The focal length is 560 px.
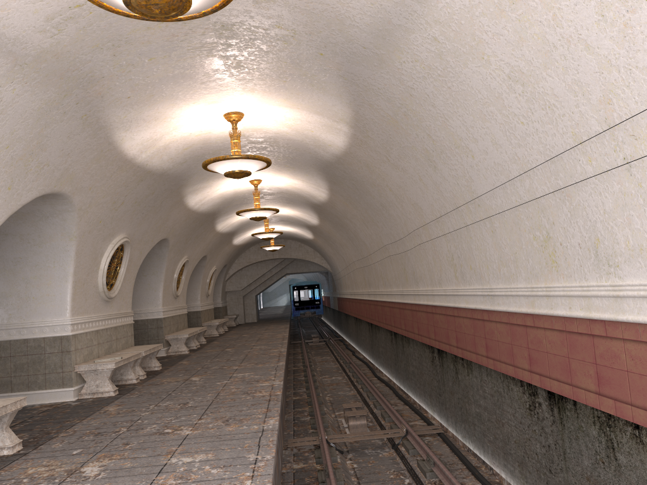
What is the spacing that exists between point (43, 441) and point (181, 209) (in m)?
7.29

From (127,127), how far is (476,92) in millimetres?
4639

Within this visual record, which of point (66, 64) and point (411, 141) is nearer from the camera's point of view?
point (66, 64)

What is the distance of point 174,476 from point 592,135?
3.89 metres

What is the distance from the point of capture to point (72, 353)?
27.8 ft

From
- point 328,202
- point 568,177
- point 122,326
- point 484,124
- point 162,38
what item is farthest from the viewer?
point 328,202

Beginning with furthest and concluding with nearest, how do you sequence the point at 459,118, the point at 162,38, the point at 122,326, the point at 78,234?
the point at 122,326, the point at 78,234, the point at 162,38, the point at 459,118

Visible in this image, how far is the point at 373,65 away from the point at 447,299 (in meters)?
3.73

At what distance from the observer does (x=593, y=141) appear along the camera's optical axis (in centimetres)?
365

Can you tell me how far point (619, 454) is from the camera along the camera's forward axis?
412cm

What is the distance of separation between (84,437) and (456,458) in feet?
15.2

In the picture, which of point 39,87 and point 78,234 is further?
point 78,234

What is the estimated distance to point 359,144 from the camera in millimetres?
8196

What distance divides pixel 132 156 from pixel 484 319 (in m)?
5.42

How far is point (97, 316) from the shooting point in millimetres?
9631

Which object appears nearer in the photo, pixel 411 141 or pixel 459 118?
pixel 459 118

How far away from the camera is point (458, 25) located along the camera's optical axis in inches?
163

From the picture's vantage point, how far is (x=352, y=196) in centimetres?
1141

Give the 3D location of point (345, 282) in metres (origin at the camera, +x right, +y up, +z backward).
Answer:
(0.90, -1.61, -22.55)

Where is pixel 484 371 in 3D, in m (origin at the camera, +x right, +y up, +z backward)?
(2.00, -1.60, -6.96)

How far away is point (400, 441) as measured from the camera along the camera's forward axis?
8321 mm

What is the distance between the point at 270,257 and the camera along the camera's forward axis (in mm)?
27244

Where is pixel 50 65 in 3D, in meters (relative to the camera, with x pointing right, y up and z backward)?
(-2.51, 1.63, -5.17)
